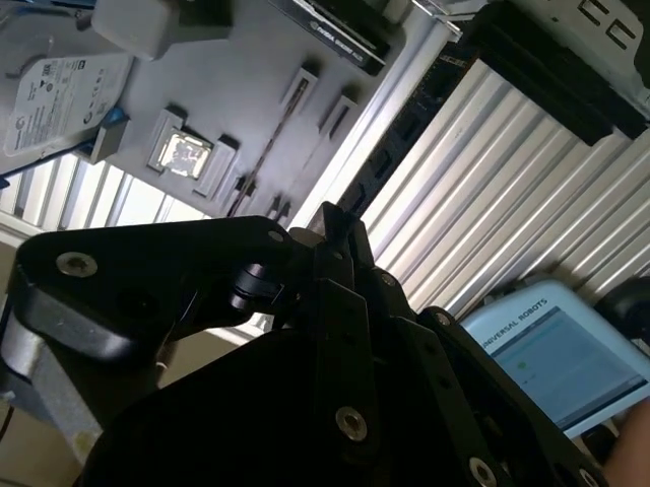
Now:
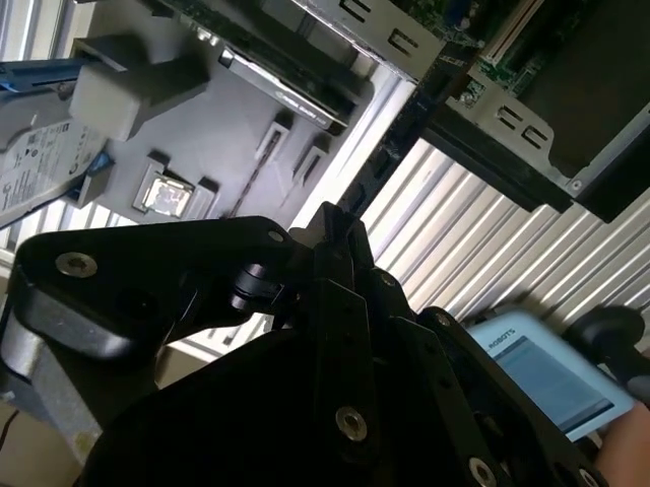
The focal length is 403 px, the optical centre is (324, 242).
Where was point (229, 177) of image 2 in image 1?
[250, 133]
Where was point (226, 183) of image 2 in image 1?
[247, 140]
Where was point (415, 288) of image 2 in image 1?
[442, 257]
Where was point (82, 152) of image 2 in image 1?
[97, 100]
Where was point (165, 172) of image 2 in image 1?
[182, 128]
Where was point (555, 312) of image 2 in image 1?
[587, 283]
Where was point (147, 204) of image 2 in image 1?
[164, 162]
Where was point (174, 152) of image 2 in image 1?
[192, 107]
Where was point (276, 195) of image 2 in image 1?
[300, 154]
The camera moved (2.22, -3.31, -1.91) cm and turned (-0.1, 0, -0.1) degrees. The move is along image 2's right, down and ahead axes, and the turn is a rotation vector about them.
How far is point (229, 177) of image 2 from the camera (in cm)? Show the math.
Match in image 1: (250, 133)
Lens distortion: small
Corrected for the turn = (250, 133) rotated by (0.1, 0, 0.1) degrees = (250, 132)
Disparity in y = 132 - 177 = -45 px
Pixels from centre = 132 - 242 = -110 px
Depth = (focal length * move down - pixels from centre * move ahead) / disparity = (403 * (-3.31) - (-110) * (-1.91)) / (-45) = (-1333.93 - 210.1) / (-45) = -1544.03 / (-45) = 34.3 cm
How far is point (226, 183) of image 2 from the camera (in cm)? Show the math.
Match in image 1: (247, 140)
Lens distortion: small
Corrected for the turn = (247, 140) rotated by (0.1, 0, 0.1) degrees = (247, 139)
Disparity in y = 139 - 183 = -44 px
Pixels from centre = 139 - 242 = -103 px
Depth = (focal length * move down - pixels from centre * move ahead) / disparity = (403 * (-3.31) - (-103) * (-1.91)) / (-44) = (-1333.93 - 196.73) / (-44) = -1530.66 / (-44) = 34.8 cm
